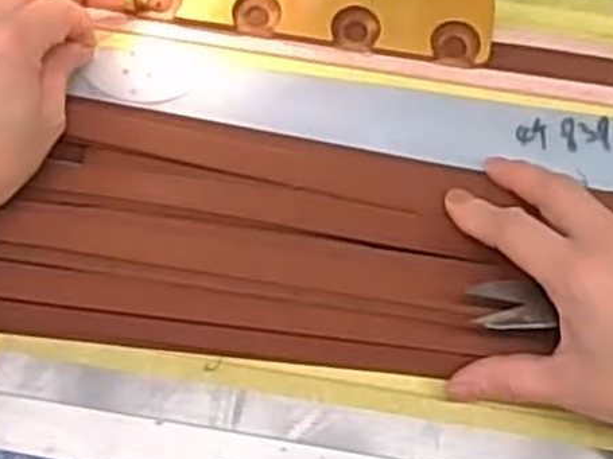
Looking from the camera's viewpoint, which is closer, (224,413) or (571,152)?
(224,413)

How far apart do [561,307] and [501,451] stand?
0.245ft

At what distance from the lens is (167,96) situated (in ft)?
1.523

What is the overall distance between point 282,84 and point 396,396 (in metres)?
0.164

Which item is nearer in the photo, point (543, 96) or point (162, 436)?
point (162, 436)

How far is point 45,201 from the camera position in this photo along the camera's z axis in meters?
0.425

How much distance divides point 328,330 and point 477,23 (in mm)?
177

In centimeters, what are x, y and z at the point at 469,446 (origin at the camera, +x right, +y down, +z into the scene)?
(7.1, 9.5, 40.9)

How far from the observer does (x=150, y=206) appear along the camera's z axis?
0.432 meters

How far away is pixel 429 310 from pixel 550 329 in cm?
5.0

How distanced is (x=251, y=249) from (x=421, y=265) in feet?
0.245

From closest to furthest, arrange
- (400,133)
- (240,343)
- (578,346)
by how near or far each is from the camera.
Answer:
(578,346)
(240,343)
(400,133)

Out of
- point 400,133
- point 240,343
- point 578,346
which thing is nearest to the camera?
point 578,346

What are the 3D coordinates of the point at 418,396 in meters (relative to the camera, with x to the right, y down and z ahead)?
(0.049, 0.074, 0.413)

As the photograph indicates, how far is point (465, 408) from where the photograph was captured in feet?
1.354

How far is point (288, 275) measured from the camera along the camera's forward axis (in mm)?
406

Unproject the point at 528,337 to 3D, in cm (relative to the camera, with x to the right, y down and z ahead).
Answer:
(9.3, 4.5, 39.3)

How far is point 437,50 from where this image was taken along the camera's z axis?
47.4cm

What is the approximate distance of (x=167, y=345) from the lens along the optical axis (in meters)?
0.416

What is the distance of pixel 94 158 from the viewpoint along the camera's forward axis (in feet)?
1.458

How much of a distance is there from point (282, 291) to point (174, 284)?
4.9 cm

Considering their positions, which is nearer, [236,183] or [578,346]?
[578,346]

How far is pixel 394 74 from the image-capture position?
470 millimetres
